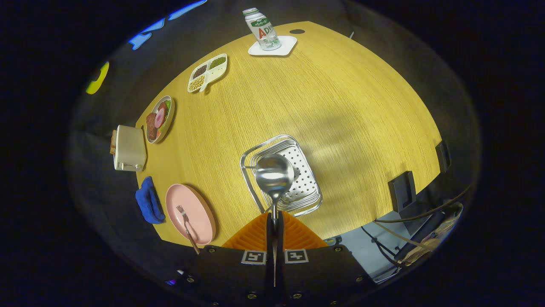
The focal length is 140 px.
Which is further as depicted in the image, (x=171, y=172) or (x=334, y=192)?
(x=171, y=172)

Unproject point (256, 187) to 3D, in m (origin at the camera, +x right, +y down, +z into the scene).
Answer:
(-0.038, 0.071, 0.260)

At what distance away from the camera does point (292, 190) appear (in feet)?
0.770

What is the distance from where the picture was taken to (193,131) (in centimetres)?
32.8

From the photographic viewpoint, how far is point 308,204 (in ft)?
0.730

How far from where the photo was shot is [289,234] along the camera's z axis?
0.094 metres

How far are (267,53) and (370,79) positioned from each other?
29.1 cm

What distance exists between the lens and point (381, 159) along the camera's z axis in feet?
0.655

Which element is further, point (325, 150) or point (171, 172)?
point (171, 172)

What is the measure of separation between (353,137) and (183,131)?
0.443 metres

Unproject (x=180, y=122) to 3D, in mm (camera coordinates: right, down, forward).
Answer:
(-311, -124, 353)

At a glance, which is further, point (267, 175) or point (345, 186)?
point (345, 186)

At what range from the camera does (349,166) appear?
0.710 feet

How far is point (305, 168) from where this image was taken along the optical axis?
23.4 cm

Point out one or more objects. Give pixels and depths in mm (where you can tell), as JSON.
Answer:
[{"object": "blue cloth", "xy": [148, 200]}, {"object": "spoon", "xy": [274, 174], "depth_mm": 148}, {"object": "divided tray", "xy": [208, 71], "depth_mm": 328}, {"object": "wooden table", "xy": [340, 107], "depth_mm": 234}, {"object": "wire cutlery holder", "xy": [298, 147]}, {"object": "bottle", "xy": [262, 29]}]

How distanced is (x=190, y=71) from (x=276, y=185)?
2.080ft

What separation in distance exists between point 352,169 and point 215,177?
0.927 ft

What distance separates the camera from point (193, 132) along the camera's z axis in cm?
32.8
